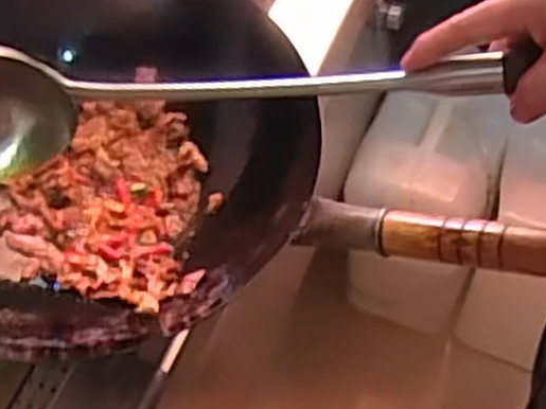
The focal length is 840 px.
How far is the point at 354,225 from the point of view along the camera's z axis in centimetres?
60.4

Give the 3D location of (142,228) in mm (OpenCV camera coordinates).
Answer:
(-114, 20, 745)

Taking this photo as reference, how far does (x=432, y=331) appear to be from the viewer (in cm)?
150.8

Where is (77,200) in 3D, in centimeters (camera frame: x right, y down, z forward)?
(-17.4, -0.4, 76.4)

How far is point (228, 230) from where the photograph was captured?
2.390 feet

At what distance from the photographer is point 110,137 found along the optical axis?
792 mm

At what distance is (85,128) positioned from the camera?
31.17 inches

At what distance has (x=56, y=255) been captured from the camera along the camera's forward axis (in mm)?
733

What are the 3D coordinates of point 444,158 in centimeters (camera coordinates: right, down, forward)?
(24.9, -6.7, 120.6)

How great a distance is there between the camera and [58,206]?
0.758m

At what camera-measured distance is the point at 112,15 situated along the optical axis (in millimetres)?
786

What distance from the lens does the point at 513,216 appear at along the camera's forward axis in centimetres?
116.6

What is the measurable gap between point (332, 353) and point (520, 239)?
997 millimetres
